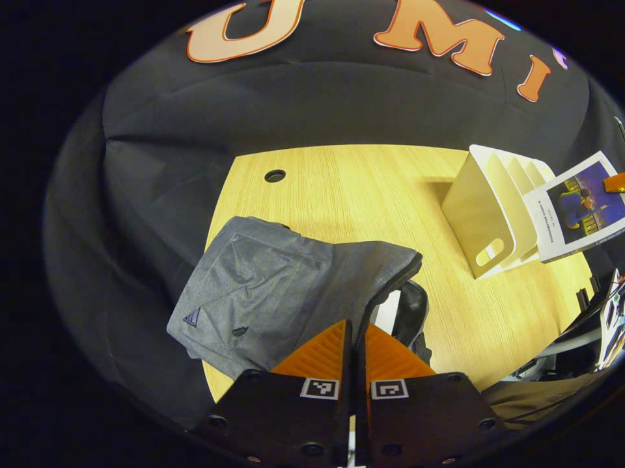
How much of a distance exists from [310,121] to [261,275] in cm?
48.7

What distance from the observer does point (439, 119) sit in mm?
471

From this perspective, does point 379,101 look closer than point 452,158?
Yes

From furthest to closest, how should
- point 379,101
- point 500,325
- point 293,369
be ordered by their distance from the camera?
point 379,101 → point 500,325 → point 293,369

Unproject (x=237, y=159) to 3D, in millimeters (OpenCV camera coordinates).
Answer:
(-262, -279, 630)

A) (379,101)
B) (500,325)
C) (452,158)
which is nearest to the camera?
(500,325)

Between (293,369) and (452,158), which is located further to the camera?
(452,158)

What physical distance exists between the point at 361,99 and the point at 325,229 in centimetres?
42.4

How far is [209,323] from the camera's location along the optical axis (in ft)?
0.947

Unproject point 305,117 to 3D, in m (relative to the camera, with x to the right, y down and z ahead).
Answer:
(-0.036, -0.375, 0.511)

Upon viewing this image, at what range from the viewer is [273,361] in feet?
0.823

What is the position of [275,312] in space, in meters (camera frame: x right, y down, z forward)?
(-0.062, 0.139, 0.303)

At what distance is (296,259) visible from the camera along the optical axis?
358 millimetres

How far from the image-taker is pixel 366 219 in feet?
1.473

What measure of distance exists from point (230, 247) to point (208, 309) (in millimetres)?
136

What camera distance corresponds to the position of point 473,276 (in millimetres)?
337

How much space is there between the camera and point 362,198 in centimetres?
48.6

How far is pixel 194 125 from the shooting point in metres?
0.481

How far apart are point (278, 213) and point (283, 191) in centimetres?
8.0

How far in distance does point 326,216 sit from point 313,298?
0.718 ft

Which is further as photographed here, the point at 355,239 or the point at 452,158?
the point at 452,158

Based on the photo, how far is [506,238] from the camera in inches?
9.20

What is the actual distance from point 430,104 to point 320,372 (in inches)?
27.71
